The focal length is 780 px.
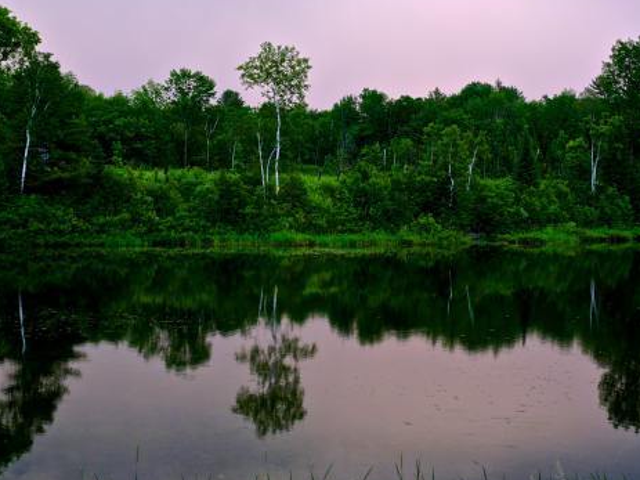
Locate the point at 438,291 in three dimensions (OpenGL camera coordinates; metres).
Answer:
(4.10, -1.74, -27.61)

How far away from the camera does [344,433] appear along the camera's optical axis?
11.9 meters

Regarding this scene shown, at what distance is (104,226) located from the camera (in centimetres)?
4137

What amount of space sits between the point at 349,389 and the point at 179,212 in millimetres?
29939

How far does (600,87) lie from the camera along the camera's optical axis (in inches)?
2686

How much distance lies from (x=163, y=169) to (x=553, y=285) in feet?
129

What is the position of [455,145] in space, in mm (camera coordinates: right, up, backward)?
(8971, 6334, -52190)

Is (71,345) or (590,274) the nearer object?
(71,345)

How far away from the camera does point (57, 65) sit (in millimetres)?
43407

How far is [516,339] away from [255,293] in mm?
9649

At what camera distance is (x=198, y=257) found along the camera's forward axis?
3668 cm

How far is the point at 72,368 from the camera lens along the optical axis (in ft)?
50.9

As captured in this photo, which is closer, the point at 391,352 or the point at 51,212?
the point at 391,352

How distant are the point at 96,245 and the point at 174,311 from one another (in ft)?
62.1

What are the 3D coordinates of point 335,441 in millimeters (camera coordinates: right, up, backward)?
(199, -2896, -11504)

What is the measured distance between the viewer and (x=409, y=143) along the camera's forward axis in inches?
2803

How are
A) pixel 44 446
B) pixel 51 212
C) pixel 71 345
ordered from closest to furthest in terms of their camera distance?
1. pixel 44 446
2. pixel 71 345
3. pixel 51 212

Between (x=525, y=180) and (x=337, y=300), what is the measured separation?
35.1 metres

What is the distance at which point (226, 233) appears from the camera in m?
42.4

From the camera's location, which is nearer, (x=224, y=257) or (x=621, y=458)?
(x=621, y=458)

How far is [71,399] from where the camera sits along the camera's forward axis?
43.7 feet

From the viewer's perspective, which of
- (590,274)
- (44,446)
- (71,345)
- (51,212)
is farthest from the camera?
(51,212)

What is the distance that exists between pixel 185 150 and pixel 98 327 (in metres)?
46.3
